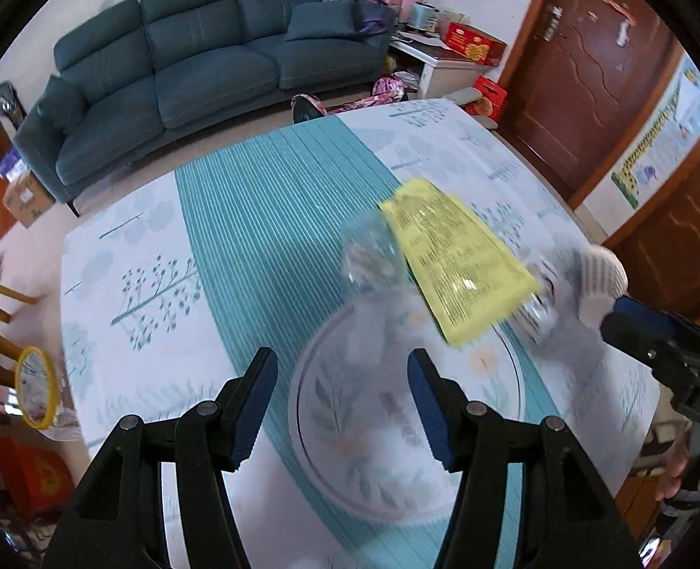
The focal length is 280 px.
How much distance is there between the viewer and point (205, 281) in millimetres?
227

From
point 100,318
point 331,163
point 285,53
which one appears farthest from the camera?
point 285,53

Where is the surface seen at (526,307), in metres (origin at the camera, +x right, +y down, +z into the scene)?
(0.178, 0.024, 0.248)

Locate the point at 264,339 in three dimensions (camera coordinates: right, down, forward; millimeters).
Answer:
(-66, 43, 212)

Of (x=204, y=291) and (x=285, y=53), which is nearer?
(x=204, y=291)

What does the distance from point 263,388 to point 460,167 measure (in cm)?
34.9

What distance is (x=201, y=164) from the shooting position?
0.946 ft

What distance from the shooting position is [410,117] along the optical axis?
371mm

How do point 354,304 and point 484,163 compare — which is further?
point 484,163

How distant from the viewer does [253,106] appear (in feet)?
3.86

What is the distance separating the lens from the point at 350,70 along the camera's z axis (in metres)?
1.26

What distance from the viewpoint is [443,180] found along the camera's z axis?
0.31 meters

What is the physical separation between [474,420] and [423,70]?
6.302 ft

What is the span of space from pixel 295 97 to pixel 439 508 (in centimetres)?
156.9

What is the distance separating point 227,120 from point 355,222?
63.46 inches

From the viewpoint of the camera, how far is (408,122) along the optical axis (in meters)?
0.36

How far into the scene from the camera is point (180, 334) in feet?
0.67

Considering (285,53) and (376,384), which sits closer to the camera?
(376,384)

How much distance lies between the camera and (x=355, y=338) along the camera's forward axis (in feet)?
0.72

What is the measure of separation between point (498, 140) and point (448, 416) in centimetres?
46.8

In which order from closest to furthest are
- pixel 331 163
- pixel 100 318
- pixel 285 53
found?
1. pixel 100 318
2. pixel 331 163
3. pixel 285 53

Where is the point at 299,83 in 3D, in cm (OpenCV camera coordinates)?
(-24.6, -101.3, 116.6)

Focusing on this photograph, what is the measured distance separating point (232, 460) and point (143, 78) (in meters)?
1.86
